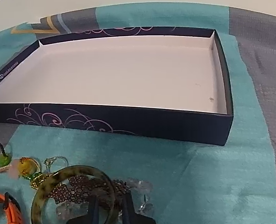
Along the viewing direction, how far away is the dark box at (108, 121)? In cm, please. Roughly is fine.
Estimated at 18 centimeters.

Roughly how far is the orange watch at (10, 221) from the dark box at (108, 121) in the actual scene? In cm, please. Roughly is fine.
They're about 11 centimeters apart.

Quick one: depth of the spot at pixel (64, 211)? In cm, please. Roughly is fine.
Estimated at 13 centimeters.

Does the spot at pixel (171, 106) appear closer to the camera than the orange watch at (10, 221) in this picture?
No.

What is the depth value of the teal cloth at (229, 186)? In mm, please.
Roughly 135 millimeters from the viewpoint.

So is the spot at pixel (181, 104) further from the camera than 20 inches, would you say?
No.

